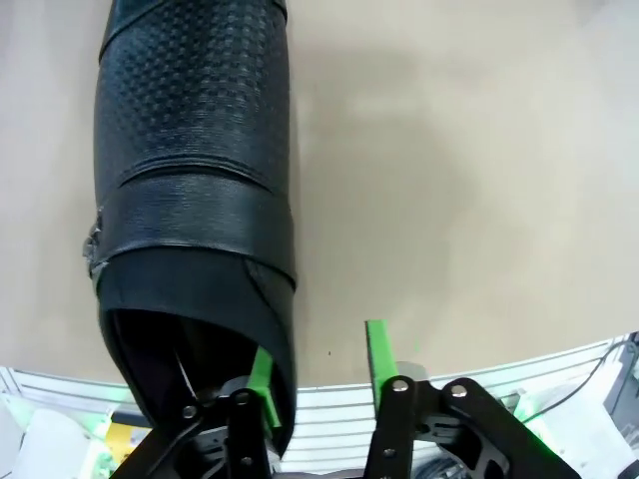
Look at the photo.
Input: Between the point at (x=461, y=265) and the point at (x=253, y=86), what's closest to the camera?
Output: the point at (x=253, y=86)
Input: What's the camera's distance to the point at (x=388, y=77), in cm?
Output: 16.3 centimeters
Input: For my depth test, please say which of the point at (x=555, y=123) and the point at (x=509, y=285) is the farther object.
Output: the point at (x=509, y=285)
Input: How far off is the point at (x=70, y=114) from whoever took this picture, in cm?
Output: 15.4 centimeters
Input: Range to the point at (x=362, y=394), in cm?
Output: 42.7 centimeters
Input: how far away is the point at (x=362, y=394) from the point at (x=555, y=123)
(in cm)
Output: 37.1 centimeters
